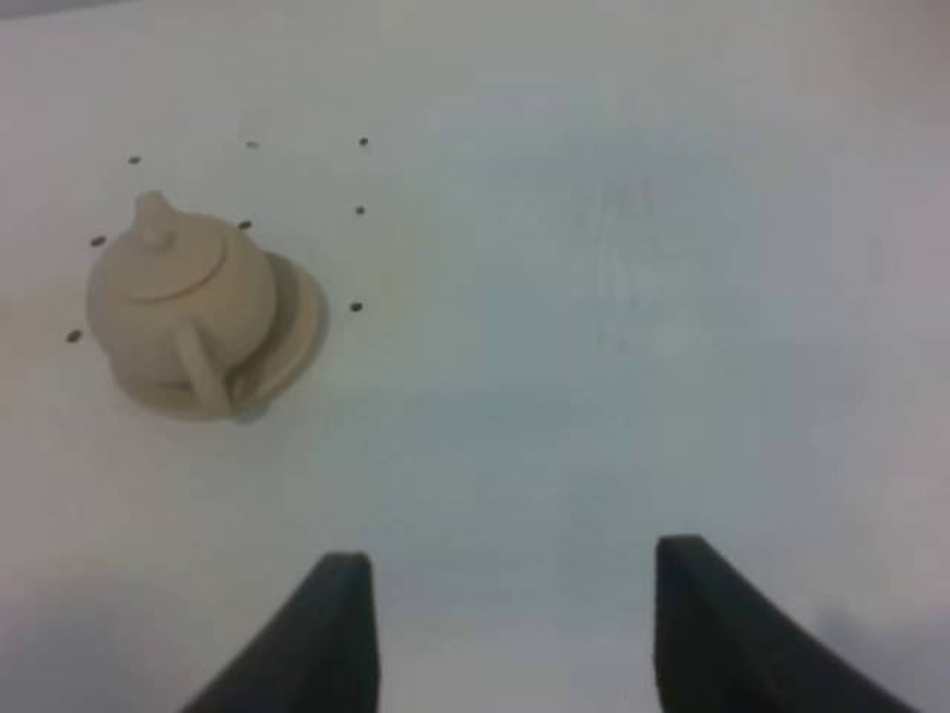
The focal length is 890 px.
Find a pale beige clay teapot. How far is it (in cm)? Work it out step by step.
Pixel: (202, 318)
Endpoints: (99, 257), (287, 379)
Apparent span = sqrt((287 - 99)^2 + (379 - 257)^2) = 224 px
Actual span ≈ 10.4 cm
Distance from the camera = focal length * actual span / apparent span = 890 * 10.4 / 224 = 41.3 cm
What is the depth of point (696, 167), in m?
0.517
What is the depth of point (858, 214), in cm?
47.5
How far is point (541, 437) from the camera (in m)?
0.428
